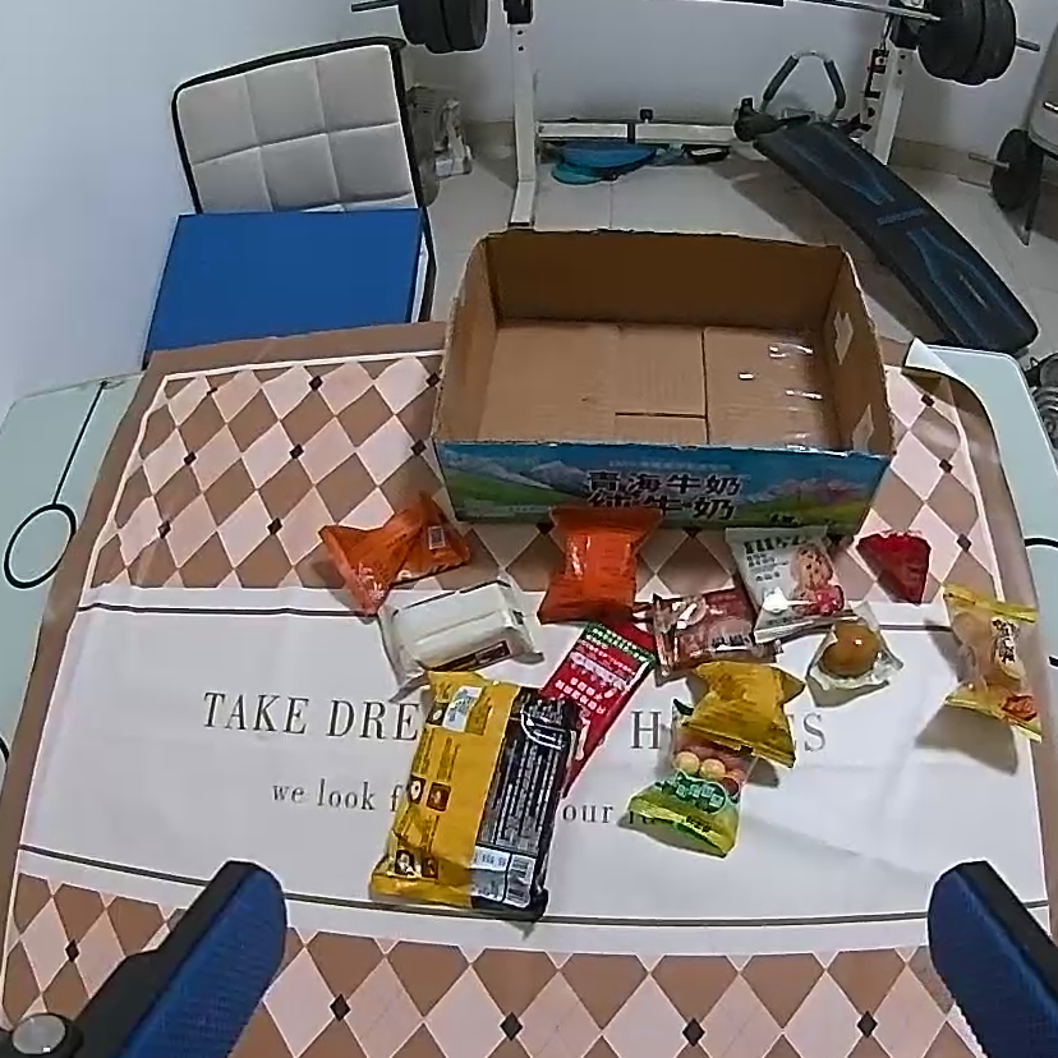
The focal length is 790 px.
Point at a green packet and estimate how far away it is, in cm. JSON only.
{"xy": [691, 806], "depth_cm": 50.9}
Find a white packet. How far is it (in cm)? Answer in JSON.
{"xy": [459, 631], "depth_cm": 56.2}
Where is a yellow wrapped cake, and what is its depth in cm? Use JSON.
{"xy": [992, 659], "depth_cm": 52.7}
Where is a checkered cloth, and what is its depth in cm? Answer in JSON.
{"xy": [191, 459], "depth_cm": 67.4}
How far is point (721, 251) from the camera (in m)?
0.640
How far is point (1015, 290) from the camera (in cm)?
185.0
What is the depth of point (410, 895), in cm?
49.7
